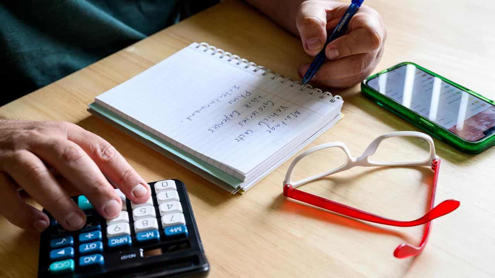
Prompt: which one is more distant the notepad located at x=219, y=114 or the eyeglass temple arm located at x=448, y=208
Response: the notepad

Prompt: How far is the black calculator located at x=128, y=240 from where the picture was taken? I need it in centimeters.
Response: approximately 53.6 centimeters

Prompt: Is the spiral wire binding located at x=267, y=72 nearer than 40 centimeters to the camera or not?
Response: no

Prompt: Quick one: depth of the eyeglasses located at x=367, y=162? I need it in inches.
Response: approximately 24.7 inches

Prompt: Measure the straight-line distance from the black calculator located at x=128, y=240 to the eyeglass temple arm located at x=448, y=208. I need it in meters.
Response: approximately 0.267 meters

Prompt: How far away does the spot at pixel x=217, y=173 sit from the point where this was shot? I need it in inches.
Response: approximately 24.3 inches

